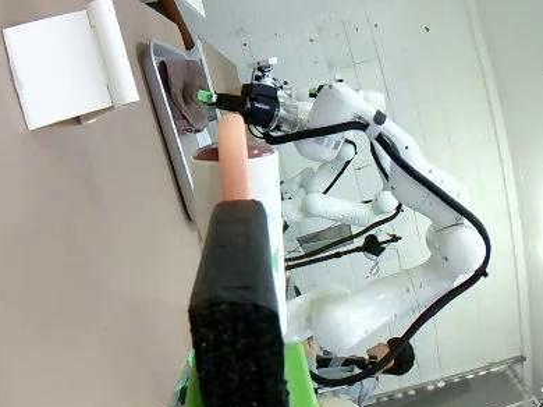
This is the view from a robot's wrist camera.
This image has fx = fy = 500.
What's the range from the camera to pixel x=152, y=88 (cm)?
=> 85.3 cm
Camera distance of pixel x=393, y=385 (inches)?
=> 171.6 in
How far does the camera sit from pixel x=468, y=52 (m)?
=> 3.904 m
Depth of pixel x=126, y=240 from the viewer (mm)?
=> 597 mm
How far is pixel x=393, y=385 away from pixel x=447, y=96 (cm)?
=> 262.2 cm
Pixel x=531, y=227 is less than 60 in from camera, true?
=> no
